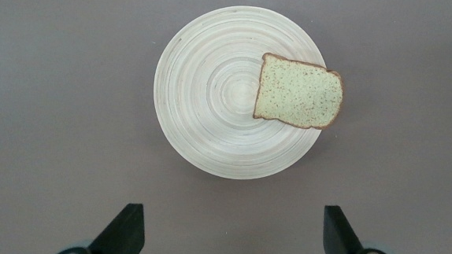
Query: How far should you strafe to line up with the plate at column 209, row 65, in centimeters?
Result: 7.0 centimeters left
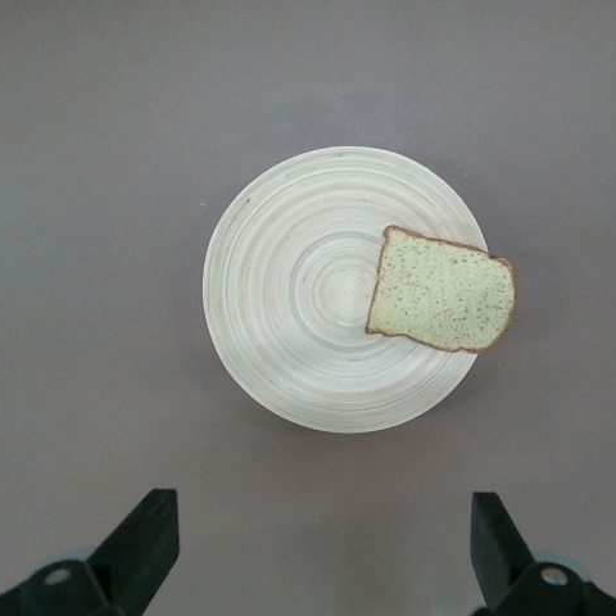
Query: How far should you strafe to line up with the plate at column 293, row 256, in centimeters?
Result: 6.0 centimeters left
